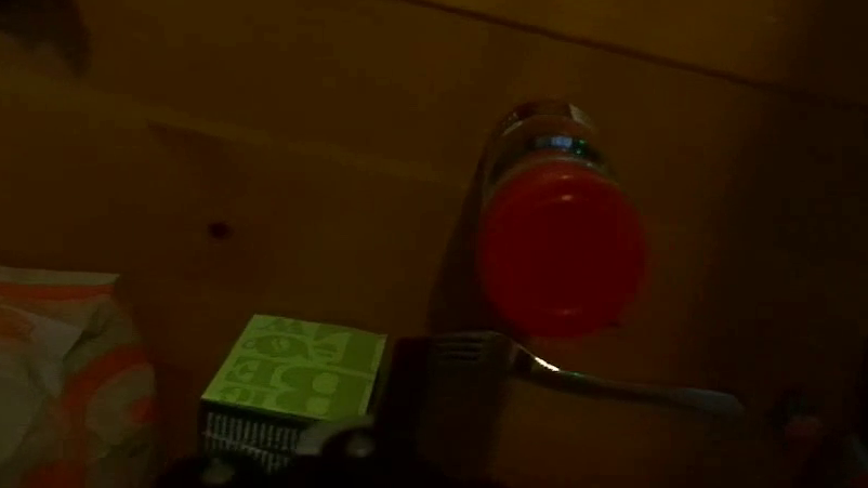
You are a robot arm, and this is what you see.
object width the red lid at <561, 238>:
2 inches
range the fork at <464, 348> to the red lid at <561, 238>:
7 inches
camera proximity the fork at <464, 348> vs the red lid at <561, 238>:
the red lid
